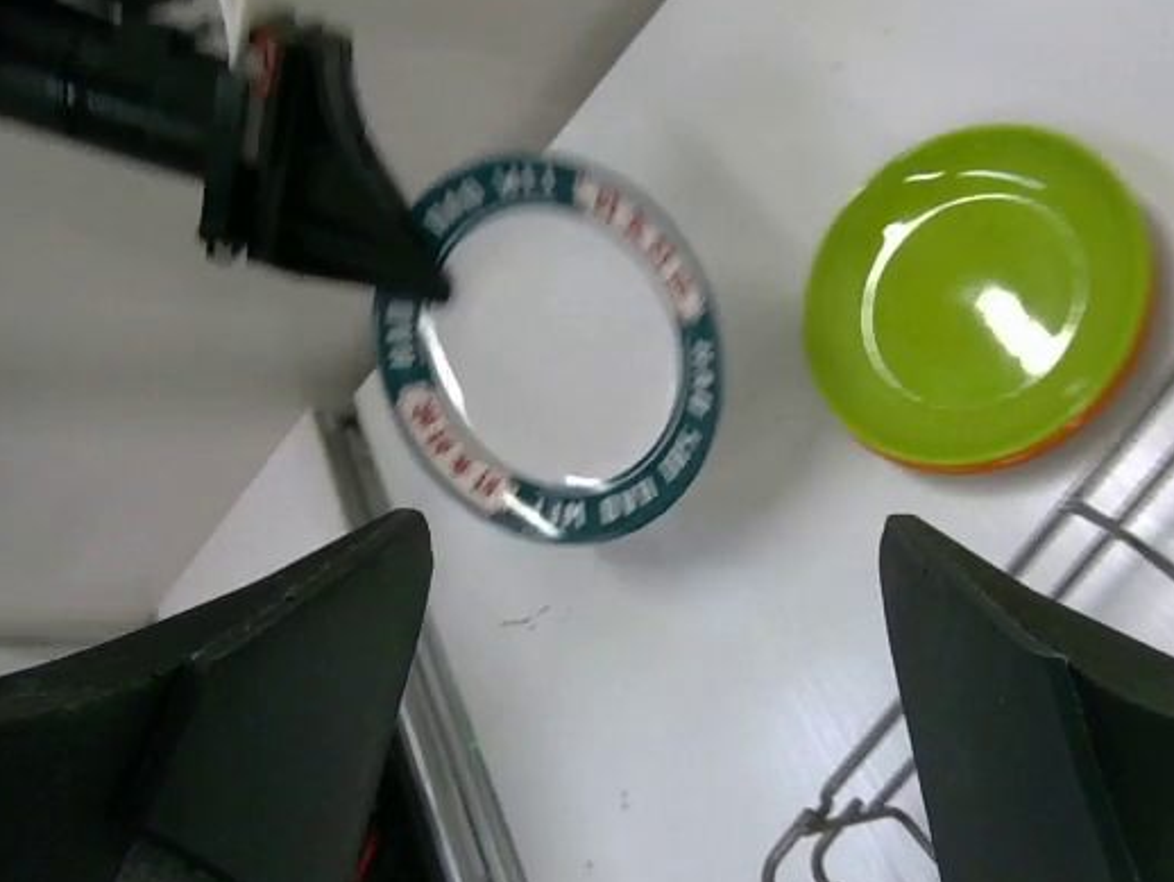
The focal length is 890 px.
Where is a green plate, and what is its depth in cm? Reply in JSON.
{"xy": [984, 289], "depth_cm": 38.8}
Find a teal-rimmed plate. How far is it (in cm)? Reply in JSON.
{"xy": [549, 345], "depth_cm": 39.9}
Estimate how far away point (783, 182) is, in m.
0.485
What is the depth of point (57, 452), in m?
0.646
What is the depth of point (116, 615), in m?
0.794
